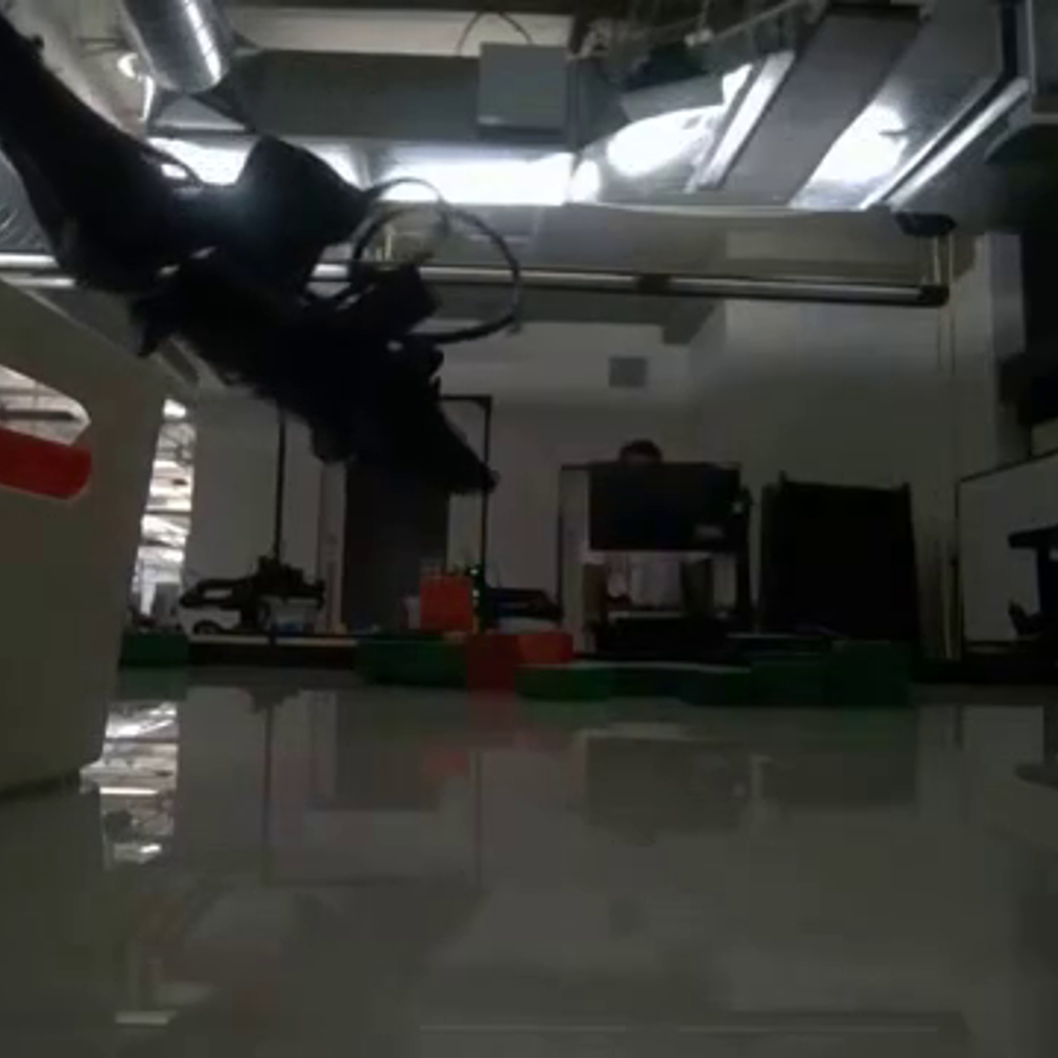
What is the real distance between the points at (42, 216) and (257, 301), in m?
0.123
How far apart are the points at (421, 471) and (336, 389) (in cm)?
6.6
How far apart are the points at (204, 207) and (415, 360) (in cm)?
14.4
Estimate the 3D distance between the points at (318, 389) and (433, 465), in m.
0.077
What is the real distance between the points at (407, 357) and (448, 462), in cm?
8.9
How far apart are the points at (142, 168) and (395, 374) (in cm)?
17.3
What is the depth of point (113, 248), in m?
0.489
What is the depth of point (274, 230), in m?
0.535
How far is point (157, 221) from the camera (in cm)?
49.6
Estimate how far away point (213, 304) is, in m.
0.519
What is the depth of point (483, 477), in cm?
56.8
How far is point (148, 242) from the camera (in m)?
0.502
